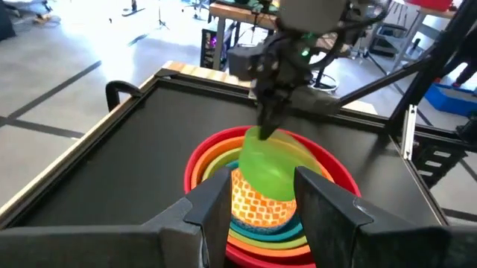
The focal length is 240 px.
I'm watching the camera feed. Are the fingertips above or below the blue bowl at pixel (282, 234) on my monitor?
above
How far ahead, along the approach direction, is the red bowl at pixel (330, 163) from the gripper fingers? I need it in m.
0.276 m
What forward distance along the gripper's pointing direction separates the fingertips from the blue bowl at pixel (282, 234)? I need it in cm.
16.0 cm
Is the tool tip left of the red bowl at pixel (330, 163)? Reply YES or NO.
YES
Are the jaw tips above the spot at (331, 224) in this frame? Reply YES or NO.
YES
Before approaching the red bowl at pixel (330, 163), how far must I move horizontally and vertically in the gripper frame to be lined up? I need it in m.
right 0.143 m, down 0.128 m
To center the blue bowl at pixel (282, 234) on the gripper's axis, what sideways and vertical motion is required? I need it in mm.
right 44 mm, down 176 mm
